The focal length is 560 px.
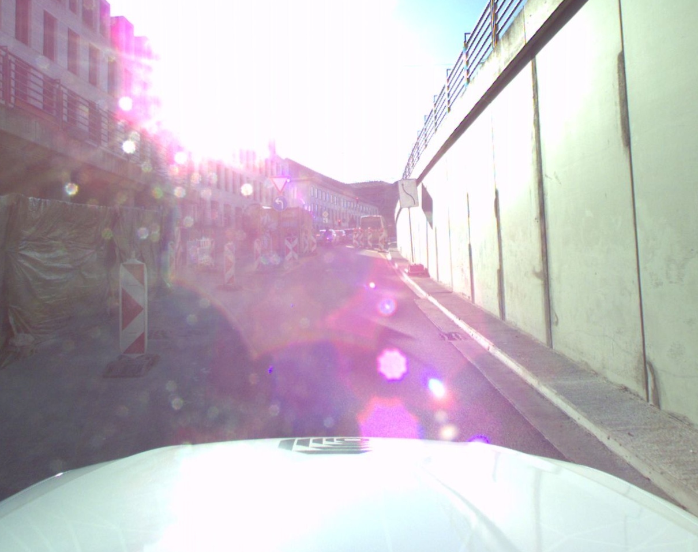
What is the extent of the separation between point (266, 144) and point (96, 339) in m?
70.2

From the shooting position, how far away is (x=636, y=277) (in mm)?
4719

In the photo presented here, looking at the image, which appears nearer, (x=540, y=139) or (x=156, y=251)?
(x=540, y=139)

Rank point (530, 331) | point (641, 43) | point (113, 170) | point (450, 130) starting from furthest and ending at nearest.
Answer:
point (113, 170) → point (450, 130) → point (530, 331) → point (641, 43)

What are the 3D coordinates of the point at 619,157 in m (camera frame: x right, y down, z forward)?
(2.28, -1.00, 4.81)

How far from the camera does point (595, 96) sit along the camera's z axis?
5.16 meters

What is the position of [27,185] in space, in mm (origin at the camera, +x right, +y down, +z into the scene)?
(-9303, -2570, 15502)

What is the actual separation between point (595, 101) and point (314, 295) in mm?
8443

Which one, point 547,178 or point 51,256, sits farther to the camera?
point 51,256

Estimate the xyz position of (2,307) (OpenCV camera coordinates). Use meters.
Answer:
(-4.19, 0.38, 6.60)

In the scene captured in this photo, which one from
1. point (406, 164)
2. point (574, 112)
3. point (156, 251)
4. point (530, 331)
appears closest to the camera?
point (574, 112)

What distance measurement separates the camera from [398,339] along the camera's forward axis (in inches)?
307

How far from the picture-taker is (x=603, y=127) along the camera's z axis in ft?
16.6

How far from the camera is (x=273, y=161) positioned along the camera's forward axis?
77538mm

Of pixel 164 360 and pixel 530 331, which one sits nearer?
pixel 164 360

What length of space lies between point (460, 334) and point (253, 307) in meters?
4.43

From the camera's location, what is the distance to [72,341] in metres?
7.62

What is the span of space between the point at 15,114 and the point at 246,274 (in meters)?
10.0

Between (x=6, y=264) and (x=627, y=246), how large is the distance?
673 cm

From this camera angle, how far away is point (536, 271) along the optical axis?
7066 millimetres

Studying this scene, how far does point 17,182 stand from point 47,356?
10.5 m

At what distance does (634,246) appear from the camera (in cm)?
471

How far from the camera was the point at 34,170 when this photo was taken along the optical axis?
13.4m
